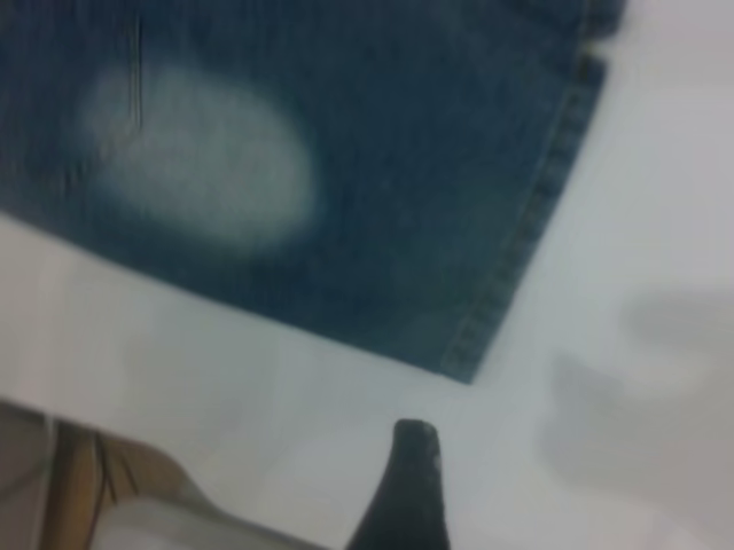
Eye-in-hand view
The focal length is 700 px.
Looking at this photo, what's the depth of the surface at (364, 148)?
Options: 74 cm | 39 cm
39 cm

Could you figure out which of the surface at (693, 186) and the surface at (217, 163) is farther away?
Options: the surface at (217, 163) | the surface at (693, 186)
the surface at (217, 163)

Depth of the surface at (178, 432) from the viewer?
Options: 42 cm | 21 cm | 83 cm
42 cm

